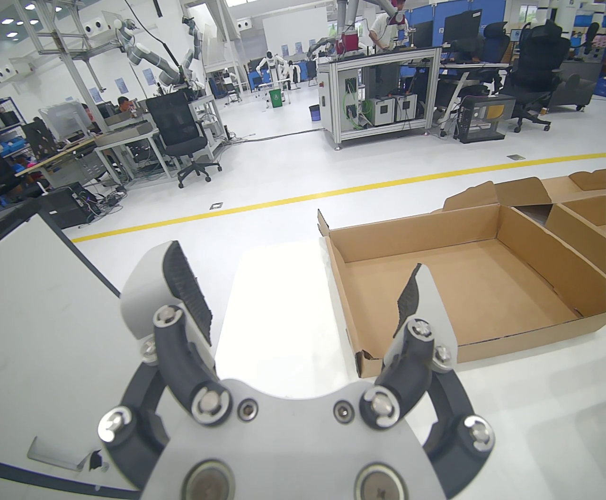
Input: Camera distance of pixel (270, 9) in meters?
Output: 5.0
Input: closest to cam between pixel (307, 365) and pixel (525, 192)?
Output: pixel (307, 365)
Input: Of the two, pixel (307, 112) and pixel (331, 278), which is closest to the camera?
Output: pixel (331, 278)
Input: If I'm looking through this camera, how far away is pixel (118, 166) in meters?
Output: 3.4
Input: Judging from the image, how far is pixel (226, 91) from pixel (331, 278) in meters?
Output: 7.8
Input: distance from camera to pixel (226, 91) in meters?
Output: 6.3
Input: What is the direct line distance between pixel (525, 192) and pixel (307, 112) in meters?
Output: 5.1
